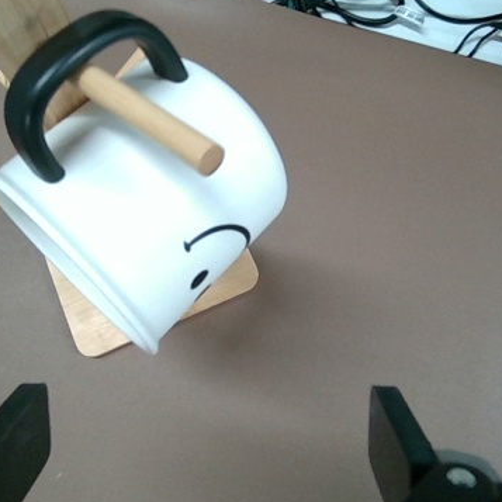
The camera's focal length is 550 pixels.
What does the arm have to do, in the gripper's frame, to bring its fingertips to the cup located at (142, 220)? Move 22 millimeters left, 58 millimeters up and 17 millimeters forward.
